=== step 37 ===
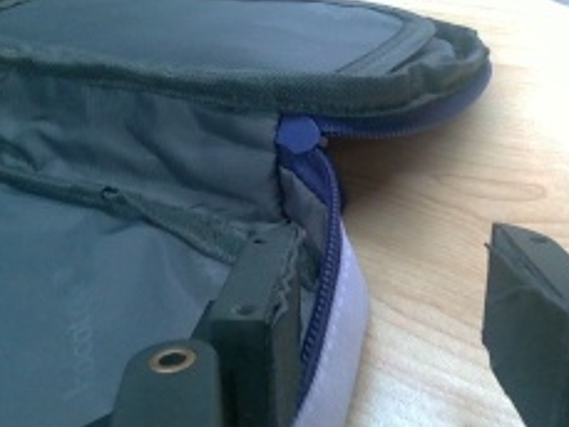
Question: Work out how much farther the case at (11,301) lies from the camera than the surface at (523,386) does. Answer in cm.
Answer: 9.2

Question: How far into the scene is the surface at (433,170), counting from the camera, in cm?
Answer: 18.1

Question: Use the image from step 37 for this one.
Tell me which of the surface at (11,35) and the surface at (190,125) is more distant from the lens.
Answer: surface at (11,35)

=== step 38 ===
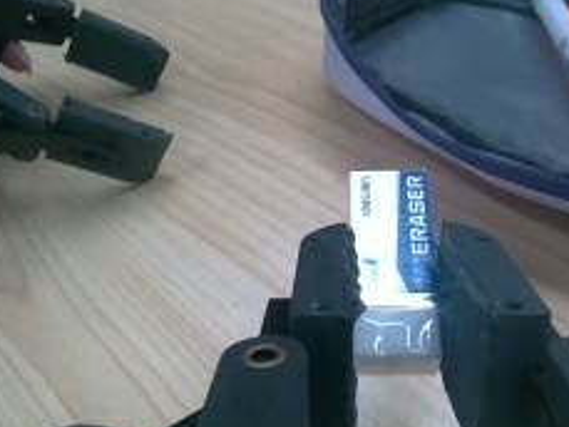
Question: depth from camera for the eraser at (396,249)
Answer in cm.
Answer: 9.7

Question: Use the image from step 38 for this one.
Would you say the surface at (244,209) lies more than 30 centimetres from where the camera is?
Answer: no

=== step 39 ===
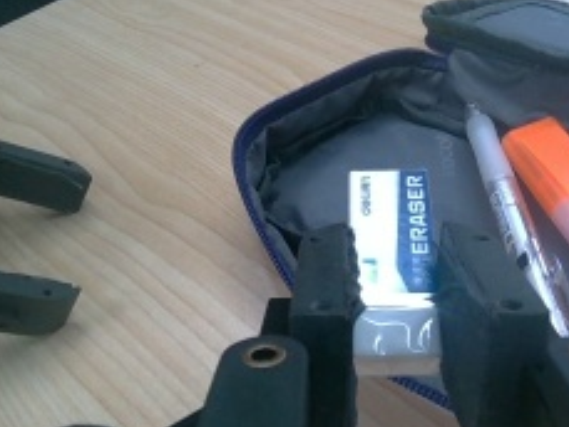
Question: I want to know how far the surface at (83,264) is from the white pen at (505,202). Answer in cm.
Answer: 17.3

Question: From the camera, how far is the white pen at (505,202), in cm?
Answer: 18.3

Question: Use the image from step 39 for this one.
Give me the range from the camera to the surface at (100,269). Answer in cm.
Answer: 23.5

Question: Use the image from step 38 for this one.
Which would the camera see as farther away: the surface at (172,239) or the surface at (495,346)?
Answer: surface at (172,239)

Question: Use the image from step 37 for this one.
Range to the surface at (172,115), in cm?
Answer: 17.3

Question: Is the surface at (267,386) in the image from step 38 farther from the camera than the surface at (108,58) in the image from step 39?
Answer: no

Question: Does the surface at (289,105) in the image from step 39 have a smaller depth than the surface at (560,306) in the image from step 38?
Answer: no

